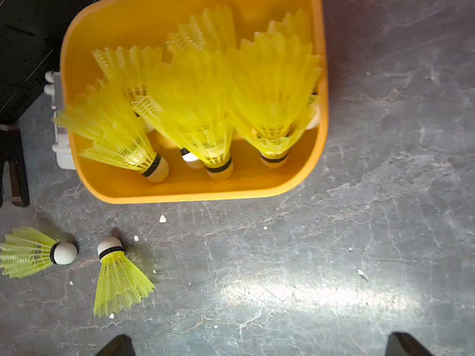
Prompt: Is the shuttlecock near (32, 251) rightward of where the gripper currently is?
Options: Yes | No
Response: No

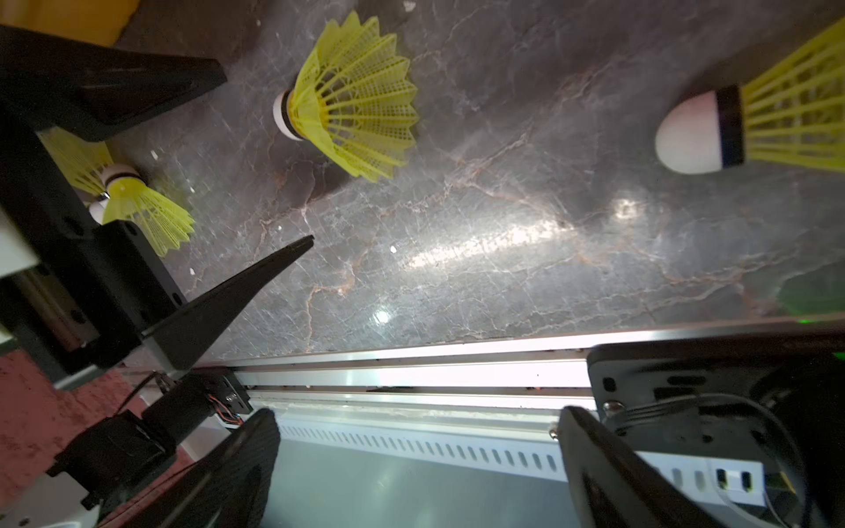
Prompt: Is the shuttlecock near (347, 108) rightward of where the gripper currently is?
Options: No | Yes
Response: No

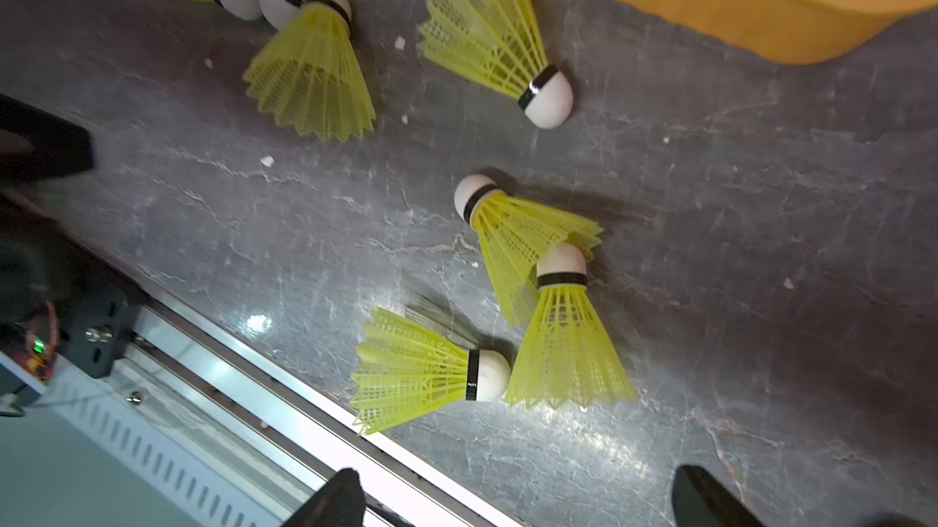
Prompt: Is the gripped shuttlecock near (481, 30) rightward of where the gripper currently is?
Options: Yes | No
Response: No

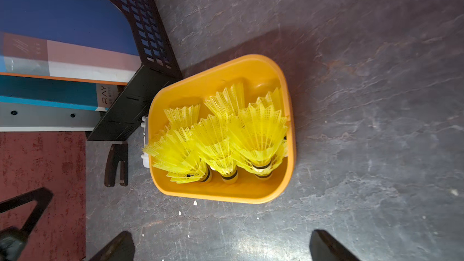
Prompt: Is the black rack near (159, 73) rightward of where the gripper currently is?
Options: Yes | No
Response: No

